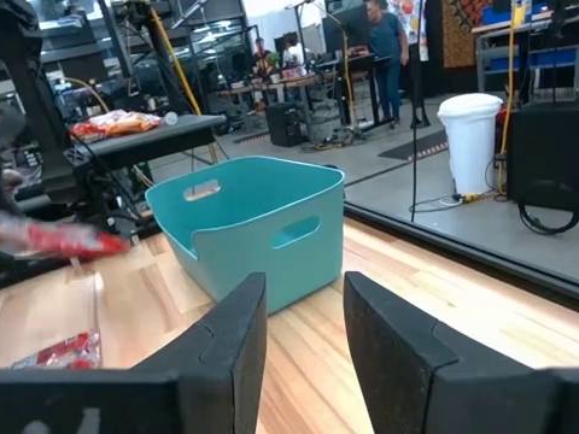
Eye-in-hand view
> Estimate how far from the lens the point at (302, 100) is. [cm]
476.5 centimeters
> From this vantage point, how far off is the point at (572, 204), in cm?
210.0 centimeters
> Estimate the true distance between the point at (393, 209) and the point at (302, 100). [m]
2.510 meters
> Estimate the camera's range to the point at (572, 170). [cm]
205.9 centimeters
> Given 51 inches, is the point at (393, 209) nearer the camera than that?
No
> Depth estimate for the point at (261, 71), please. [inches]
187.6 inches
